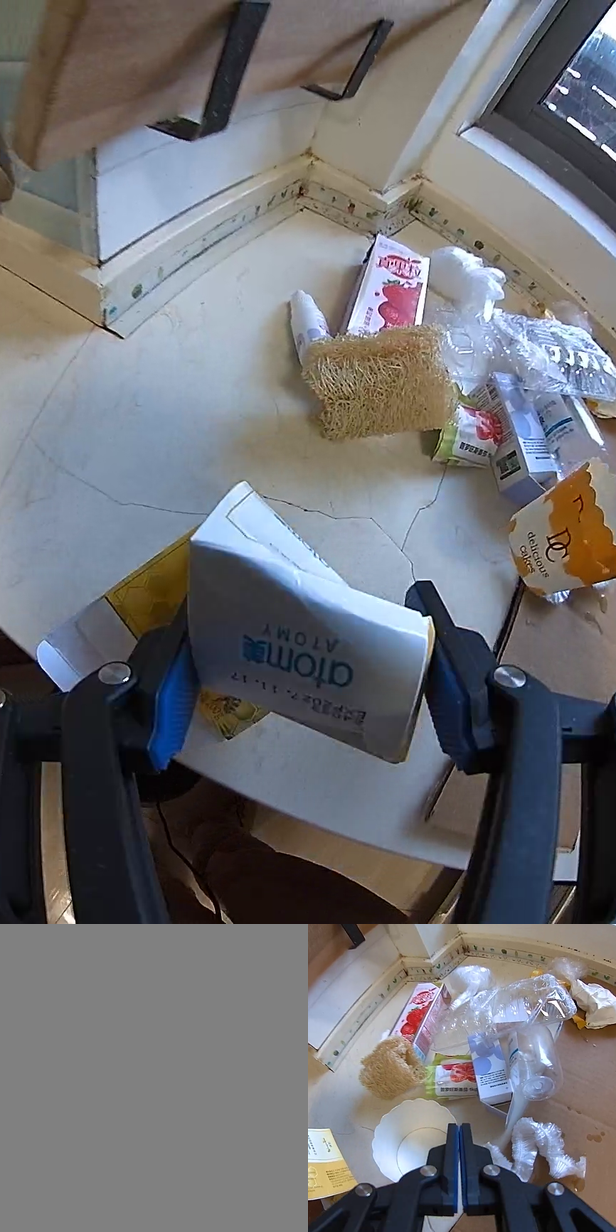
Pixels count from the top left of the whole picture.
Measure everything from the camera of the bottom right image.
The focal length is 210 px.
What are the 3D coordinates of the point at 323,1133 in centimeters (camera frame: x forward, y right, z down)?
(20.9, -17.1, 7.1)

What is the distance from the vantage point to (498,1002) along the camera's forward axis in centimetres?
23.2

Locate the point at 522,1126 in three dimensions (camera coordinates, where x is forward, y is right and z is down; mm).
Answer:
(195, 60, 48)

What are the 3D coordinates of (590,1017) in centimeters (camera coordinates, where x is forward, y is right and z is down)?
(22.2, 16.7, -7.7)

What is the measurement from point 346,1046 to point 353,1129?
17.1cm

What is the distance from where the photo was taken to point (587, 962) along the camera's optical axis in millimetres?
263

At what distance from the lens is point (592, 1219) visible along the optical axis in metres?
0.047

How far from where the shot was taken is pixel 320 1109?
0.310 m

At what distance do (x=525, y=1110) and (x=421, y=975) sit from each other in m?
0.333

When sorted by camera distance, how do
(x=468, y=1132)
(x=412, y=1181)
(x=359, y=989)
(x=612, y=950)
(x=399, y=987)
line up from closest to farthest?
(x=412, y=1181) < (x=468, y=1132) < (x=612, y=950) < (x=359, y=989) < (x=399, y=987)

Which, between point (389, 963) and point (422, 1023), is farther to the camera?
point (389, 963)

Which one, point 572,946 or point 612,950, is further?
point 572,946

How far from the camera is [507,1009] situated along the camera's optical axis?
22.3cm

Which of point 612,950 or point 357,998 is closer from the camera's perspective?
point 612,950

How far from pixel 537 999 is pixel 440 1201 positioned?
20.9cm

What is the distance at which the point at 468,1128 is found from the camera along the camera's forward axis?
0.375ft

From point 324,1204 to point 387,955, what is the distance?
18.71 inches

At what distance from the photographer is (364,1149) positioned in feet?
0.839

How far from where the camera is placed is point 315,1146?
0.605ft

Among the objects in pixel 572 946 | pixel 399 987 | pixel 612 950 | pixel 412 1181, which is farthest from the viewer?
pixel 399 987

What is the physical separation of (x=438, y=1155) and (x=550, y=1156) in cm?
13.4

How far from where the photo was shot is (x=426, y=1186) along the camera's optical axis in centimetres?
7.3

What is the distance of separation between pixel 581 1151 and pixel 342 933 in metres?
0.436
